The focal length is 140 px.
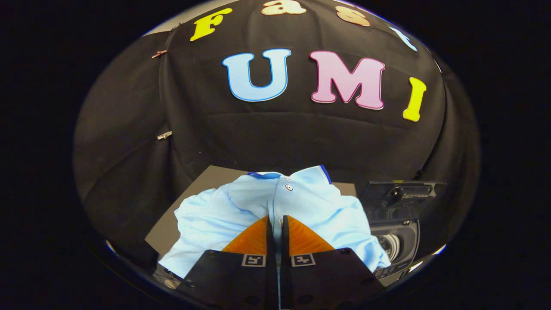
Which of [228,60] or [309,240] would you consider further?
[228,60]

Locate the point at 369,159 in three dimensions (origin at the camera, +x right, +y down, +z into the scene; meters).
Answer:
(0.536, -0.012, 0.712)

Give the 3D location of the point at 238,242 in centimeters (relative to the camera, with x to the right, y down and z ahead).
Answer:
(-3.1, 7.2, 8.8)

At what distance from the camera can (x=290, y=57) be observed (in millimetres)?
452

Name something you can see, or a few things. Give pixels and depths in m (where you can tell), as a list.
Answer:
- grey tabletop (206, 181): 0.329 m
- light blue polo shirt (241, 211)
- small washing machine (398, 241)

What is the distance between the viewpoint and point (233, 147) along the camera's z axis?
82.3 cm

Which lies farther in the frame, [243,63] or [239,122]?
[239,122]

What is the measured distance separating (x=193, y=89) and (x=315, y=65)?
2.123 ft

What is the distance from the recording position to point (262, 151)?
80.7 cm

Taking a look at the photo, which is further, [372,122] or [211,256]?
[372,122]

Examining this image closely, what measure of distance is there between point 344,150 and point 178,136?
1.029 m

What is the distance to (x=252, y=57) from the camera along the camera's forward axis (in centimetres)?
45.9

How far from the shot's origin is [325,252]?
6.7 centimetres

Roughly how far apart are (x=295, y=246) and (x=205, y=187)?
0.294 metres

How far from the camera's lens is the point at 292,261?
0.062 meters

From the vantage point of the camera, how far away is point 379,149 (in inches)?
25.94

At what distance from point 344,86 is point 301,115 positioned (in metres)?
0.266

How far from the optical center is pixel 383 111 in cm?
52.2
